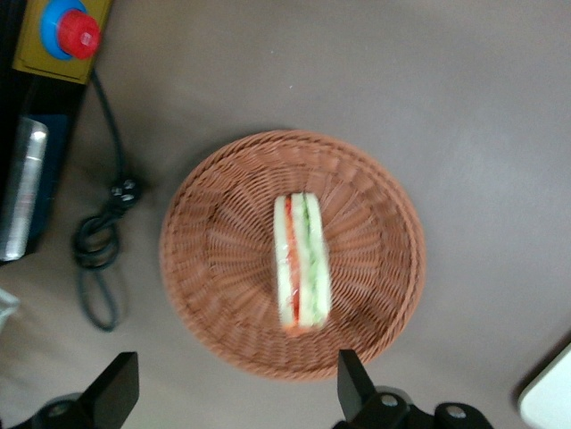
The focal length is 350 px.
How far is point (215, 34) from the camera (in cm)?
38.1
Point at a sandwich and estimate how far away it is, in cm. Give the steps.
Pixel: (302, 264)
Edge pixels: (275, 265), (328, 262)
Size in the image = √((328 − 275)² + (265 − 262)²) = 53 px
True size ≈ 5.2 cm
Distance from the camera = focal length × true size / size in the image = 350 × 5.2 / 53 = 34.3 cm
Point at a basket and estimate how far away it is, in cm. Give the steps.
Pixel: (217, 237)
Edge pixels: (161, 255), (424, 255)
Size in the image = 424 − 161 = 263 px
True size ≈ 28.8 cm
Distance from the camera = focal length × true size / size in the image = 350 × 28.8 / 263 = 38.3 cm
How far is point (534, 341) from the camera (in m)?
0.44
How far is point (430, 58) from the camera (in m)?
0.37
